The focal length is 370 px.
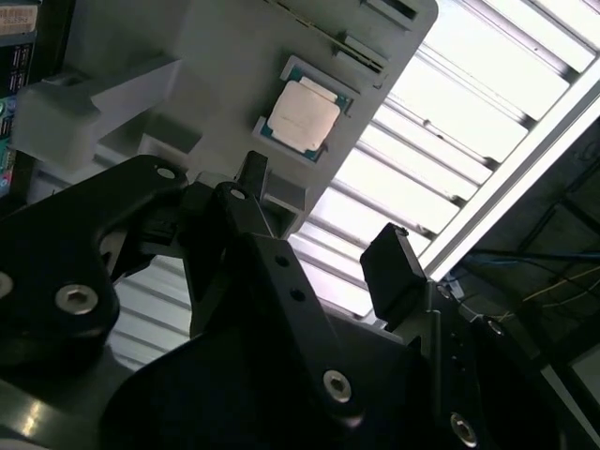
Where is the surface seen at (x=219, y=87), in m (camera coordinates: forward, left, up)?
(0.272, 0.058, 0.100)

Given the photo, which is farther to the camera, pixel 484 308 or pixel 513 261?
pixel 484 308

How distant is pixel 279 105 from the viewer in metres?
0.263

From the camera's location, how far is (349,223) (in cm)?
33.6

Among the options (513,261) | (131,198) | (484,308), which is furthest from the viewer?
(484,308)

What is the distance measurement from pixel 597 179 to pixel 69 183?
1.426 metres

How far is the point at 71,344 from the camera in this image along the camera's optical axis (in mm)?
54

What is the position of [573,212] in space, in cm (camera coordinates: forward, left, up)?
(119.5, -89.5, 3.5)

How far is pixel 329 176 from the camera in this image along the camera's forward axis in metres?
0.306

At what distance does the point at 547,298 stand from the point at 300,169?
1494 mm

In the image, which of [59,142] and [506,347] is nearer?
[506,347]

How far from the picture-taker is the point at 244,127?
286mm

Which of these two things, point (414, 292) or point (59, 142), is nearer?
point (414, 292)

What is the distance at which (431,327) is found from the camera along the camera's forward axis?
0.094 metres

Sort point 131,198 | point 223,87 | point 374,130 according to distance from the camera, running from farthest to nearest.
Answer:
point 374,130, point 223,87, point 131,198

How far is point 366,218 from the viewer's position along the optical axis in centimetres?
33.3

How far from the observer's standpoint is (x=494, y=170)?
30.7 centimetres

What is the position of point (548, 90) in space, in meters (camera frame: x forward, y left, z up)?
(0.274, -0.187, 0.099)

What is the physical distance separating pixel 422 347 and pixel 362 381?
0.033 m

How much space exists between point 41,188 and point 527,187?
0.419 m

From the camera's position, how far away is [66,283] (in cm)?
6.1

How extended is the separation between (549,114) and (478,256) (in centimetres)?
110.8

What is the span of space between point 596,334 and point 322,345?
1.483m
